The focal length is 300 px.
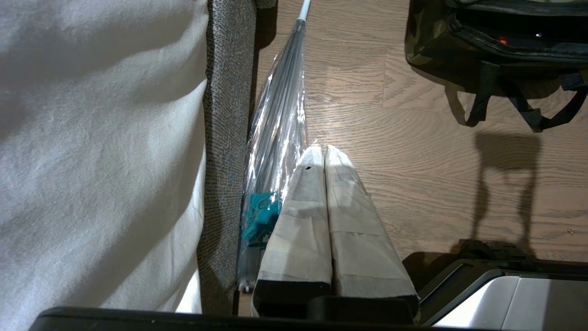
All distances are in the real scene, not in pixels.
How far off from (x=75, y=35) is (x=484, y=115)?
66.1 cm

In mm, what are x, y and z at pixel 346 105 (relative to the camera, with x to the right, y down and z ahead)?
(109, -136, 616)

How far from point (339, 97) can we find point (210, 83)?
36.8 centimetres

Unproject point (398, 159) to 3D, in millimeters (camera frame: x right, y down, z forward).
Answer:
(213, -23, 608)

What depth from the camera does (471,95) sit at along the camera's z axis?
611 millimetres

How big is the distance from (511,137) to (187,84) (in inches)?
25.27

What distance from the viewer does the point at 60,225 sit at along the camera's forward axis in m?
0.12

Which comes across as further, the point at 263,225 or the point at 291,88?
the point at 291,88

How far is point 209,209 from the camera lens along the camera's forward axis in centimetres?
31.6

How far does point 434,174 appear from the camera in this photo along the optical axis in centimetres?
60.5

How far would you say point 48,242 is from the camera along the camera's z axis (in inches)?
4.57

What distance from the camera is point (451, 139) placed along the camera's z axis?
1.992 feet

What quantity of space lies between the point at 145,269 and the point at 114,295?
31 mm

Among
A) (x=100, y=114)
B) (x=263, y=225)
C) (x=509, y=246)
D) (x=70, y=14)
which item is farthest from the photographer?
(x=509, y=246)

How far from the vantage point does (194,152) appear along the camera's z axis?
0.817 ft

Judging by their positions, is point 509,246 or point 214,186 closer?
point 214,186

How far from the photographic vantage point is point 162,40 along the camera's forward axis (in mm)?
195

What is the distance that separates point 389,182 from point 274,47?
37.0cm

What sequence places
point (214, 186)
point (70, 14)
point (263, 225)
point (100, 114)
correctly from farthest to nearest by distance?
point (263, 225) > point (214, 186) > point (100, 114) > point (70, 14)

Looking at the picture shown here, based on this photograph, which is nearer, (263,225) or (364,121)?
(263,225)

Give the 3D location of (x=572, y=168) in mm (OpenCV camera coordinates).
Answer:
(563, -5, 598)

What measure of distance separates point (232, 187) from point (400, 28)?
19.32 inches

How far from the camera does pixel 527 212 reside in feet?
1.96
